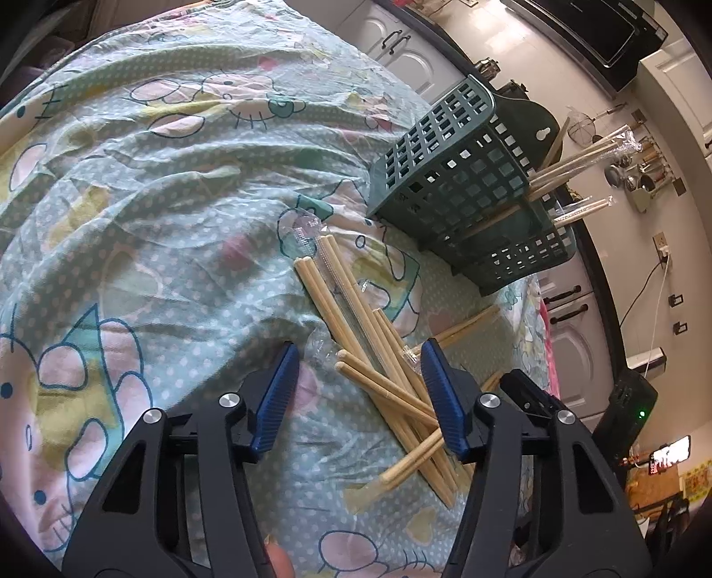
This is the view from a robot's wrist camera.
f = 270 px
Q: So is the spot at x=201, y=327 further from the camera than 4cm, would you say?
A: yes
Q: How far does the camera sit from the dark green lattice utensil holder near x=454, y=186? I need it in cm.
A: 16.9
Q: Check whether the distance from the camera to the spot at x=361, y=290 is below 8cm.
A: no
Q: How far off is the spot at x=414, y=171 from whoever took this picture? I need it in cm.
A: 16.5
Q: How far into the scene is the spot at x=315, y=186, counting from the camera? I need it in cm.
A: 16.8
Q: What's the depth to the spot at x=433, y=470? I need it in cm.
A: 13.8
